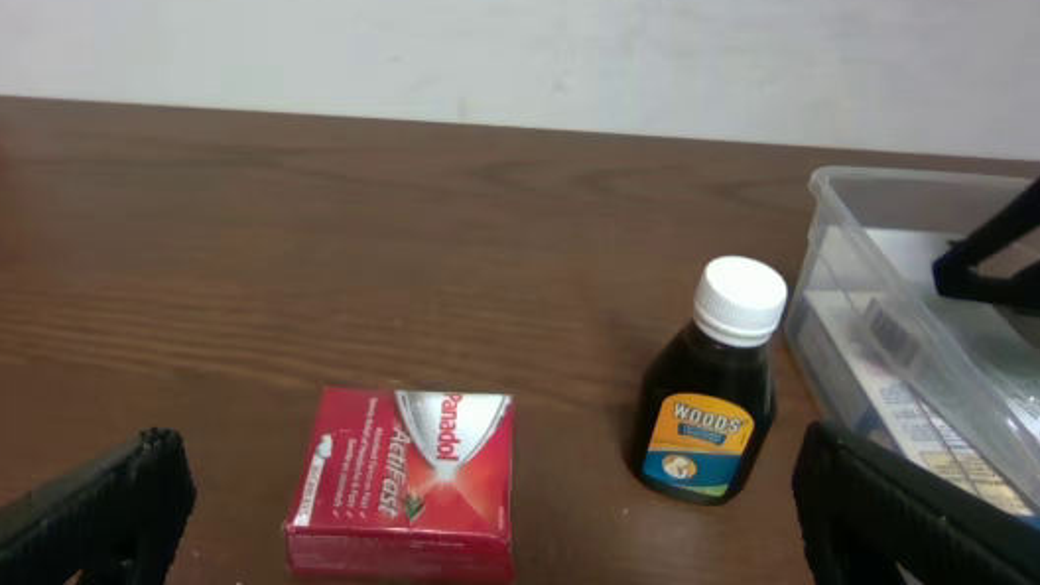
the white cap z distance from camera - 22.9 centimetres.
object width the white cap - 2.9 centimetres.
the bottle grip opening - 4.9 centimetres.
